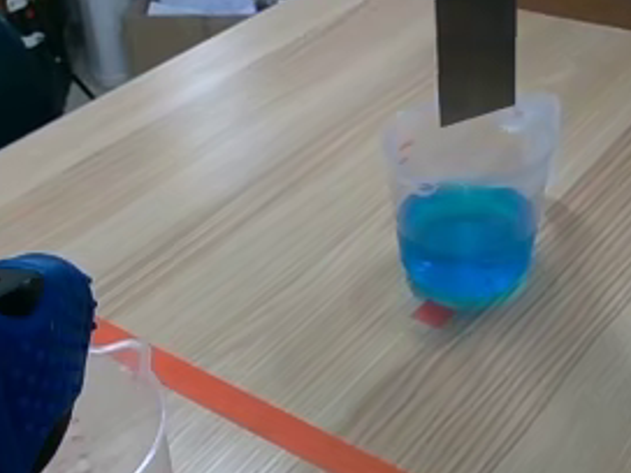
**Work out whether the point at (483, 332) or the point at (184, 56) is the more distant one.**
The point at (184, 56)

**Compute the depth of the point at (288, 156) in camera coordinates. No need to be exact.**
67 cm

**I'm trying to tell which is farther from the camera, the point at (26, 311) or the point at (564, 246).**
The point at (564, 246)

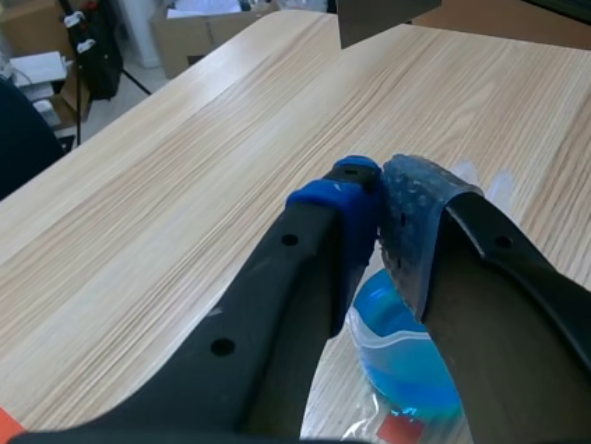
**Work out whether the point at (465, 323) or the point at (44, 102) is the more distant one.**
The point at (44, 102)

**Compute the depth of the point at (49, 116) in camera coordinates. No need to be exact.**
182 cm

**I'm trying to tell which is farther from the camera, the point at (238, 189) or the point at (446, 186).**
The point at (238, 189)

